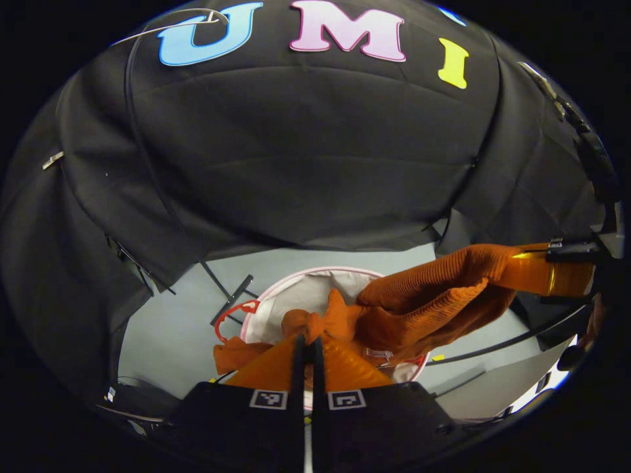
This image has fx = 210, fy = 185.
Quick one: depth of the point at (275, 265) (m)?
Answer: Roughly 1.007 metres from the viewpoint.
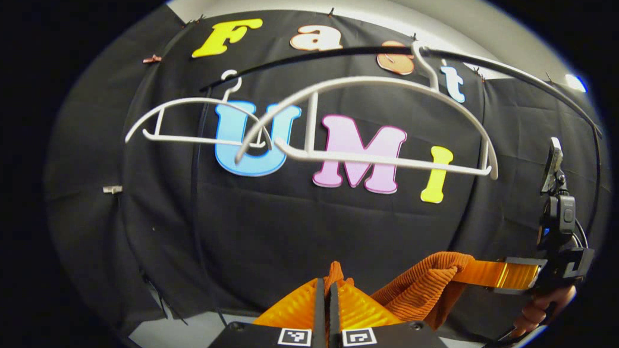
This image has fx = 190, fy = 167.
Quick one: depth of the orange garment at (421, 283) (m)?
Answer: Roughly 0.106 metres from the viewpoint.
